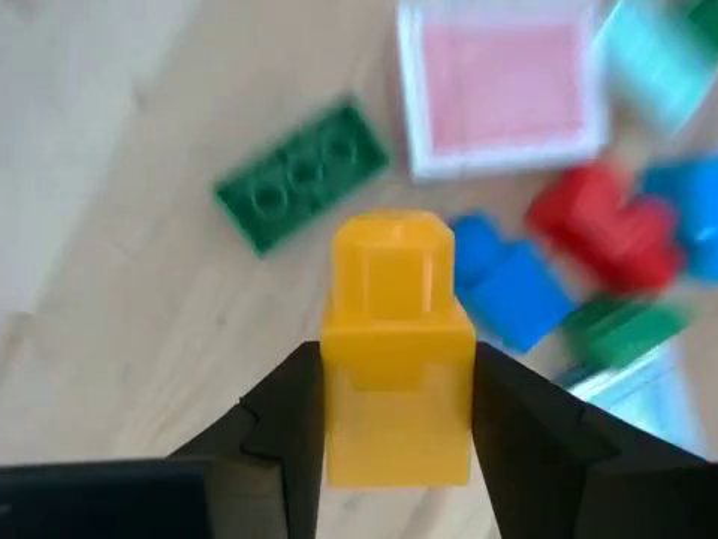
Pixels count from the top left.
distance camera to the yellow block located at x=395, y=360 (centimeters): 9.6
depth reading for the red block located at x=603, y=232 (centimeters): 20.4
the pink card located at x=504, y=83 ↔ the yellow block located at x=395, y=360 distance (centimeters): 14.9
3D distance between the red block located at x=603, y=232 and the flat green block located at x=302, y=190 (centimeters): 12.6
